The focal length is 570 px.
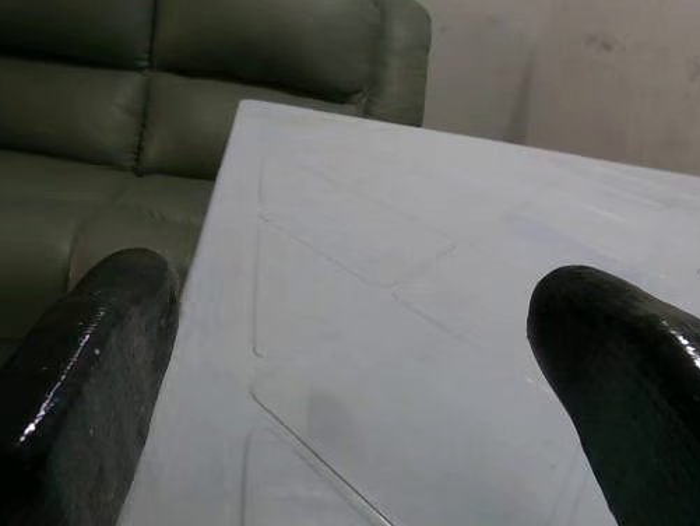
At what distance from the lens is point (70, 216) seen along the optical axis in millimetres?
909

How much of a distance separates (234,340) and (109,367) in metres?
0.168

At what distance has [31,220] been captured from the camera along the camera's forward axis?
2.859 ft

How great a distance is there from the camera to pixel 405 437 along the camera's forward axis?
0.206 m

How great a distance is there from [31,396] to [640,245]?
1.681ft

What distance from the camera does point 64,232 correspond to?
865 millimetres

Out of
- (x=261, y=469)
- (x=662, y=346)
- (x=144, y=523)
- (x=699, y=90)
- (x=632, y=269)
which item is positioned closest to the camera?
(x=662, y=346)

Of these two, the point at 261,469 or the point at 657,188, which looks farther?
the point at 657,188

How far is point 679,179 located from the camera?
31.11 inches

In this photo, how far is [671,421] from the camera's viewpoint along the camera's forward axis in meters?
0.070

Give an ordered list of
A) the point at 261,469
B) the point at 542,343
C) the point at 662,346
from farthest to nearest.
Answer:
the point at 261,469 > the point at 542,343 > the point at 662,346

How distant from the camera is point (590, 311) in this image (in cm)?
8.8

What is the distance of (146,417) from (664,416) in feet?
0.232

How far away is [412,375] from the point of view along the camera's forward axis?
24.2 centimetres

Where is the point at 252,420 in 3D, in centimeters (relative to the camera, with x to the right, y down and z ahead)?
(-3.3, 5.4, 19.4)

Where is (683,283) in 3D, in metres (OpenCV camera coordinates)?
(0.241, 0.014, 0.423)

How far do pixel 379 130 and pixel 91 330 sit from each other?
653 mm

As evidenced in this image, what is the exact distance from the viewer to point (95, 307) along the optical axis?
74 mm

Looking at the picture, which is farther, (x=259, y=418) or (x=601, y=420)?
(x=259, y=418)

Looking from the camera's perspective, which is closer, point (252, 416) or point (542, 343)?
point (542, 343)

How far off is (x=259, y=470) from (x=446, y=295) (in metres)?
0.170

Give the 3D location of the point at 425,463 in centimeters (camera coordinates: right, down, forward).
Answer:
(2.5, 6.8, 19.6)

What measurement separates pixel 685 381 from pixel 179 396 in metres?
0.163
